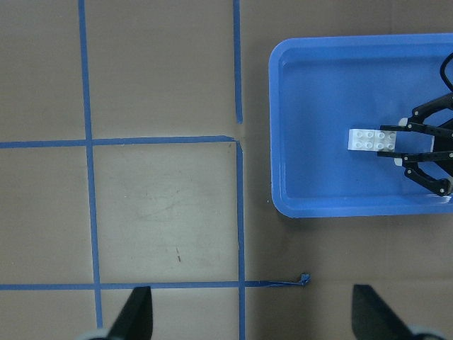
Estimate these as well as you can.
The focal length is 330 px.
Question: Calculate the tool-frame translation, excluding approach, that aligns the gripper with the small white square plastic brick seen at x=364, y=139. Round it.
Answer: 19 centimeters to the right, 7 centimeters up.

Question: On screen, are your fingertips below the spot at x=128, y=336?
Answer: No.

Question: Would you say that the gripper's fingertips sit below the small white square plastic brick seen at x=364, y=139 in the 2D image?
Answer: Yes.

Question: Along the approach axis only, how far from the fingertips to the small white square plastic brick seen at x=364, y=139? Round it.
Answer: About 35 centimeters.

